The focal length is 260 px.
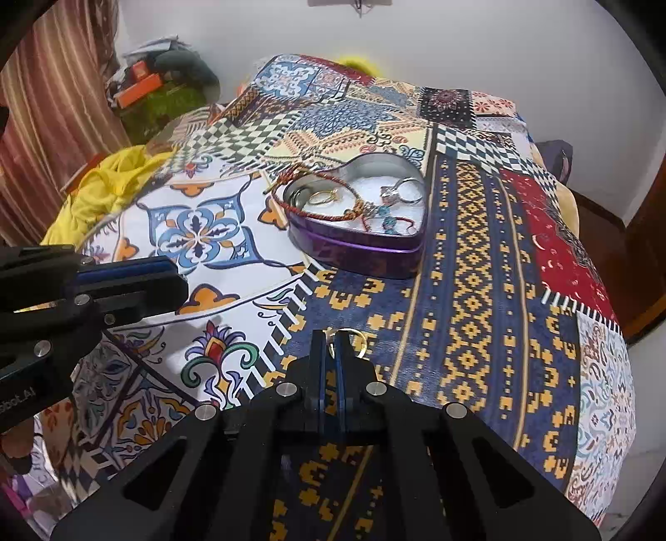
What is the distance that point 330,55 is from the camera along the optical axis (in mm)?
976

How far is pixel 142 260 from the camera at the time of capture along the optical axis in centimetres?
9.8

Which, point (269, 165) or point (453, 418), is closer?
point (453, 418)

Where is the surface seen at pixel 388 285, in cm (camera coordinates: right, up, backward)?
(3.8, -0.6, -14.9)

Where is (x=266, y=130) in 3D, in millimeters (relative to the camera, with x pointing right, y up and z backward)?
(-75, 186, -289)

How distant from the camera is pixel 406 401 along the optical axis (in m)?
0.07

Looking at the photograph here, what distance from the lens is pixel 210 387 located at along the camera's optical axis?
0.12 meters

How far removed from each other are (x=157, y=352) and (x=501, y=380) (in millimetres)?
190

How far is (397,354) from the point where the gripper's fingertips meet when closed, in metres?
0.04

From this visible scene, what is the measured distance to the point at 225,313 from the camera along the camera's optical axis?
0.15 metres

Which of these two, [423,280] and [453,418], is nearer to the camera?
[453,418]

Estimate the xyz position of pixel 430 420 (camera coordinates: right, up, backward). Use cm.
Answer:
(3.2, -4.5, -6.5)

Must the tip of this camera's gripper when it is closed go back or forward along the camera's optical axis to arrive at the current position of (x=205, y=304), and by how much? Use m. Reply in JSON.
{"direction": "forward", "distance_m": 0.024}

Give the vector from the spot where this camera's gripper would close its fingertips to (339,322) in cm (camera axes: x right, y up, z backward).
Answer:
(0.7, 1.1, -1.0)

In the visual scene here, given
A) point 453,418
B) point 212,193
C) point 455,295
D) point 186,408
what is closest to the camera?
point 453,418

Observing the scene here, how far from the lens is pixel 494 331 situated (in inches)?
4.61

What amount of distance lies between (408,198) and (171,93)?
1691 millimetres

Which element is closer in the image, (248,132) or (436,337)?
(436,337)

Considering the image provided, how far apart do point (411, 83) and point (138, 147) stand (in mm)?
1236

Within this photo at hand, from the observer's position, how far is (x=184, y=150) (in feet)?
1.22

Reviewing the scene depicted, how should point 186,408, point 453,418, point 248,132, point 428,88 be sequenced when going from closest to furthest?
point 453,418
point 186,408
point 248,132
point 428,88

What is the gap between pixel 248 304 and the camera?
15.4cm

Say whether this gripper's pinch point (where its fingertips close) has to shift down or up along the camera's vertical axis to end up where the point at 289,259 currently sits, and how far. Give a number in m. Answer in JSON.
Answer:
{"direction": "up", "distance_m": 0.048}

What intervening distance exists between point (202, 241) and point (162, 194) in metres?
0.07

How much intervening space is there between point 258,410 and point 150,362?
0.10 m

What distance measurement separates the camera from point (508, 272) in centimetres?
13.8

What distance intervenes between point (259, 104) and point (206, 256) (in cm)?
44.8
